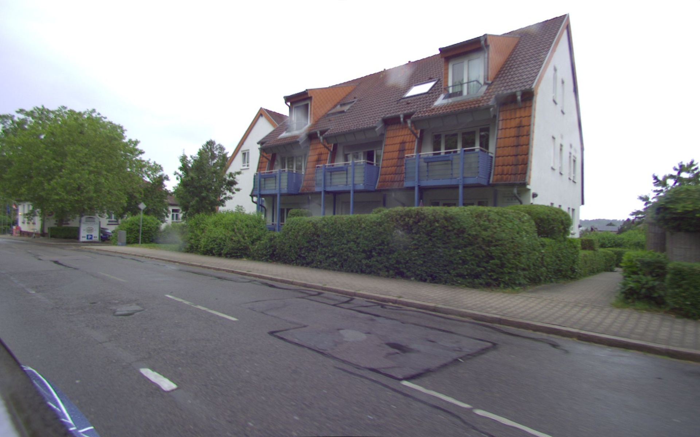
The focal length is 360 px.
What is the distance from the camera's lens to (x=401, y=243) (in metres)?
10.1

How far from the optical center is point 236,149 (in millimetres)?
30982

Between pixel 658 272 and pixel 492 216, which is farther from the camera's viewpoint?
pixel 492 216

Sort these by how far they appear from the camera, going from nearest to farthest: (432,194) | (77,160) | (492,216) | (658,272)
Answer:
(658,272) < (492,216) < (432,194) < (77,160)

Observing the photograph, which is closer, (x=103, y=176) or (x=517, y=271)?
(x=517, y=271)

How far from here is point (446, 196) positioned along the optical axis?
14.6 metres

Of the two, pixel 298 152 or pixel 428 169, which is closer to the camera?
pixel 428 169

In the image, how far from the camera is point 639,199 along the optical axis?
29470 millimetres

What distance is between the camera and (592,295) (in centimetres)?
840

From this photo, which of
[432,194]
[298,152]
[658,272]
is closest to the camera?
[658,272]

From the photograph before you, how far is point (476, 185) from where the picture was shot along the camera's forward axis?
44.7ft

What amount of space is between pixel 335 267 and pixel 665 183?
1138 inches

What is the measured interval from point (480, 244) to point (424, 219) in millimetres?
1558

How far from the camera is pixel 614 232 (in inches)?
1070

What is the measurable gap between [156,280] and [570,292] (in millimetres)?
10879

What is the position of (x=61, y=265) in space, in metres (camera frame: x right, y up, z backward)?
(-11.42, -1.90, -14.67)

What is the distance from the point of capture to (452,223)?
360 inches

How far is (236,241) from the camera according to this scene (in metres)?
16.2

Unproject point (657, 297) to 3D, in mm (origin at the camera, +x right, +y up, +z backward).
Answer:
(5696, -1421, -6615)

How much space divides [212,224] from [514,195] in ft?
47.4

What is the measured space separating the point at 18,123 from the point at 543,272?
52.7 m

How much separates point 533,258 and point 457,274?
1.89 m

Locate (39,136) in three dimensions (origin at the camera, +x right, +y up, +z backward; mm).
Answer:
(-28973, 7477, -34536)
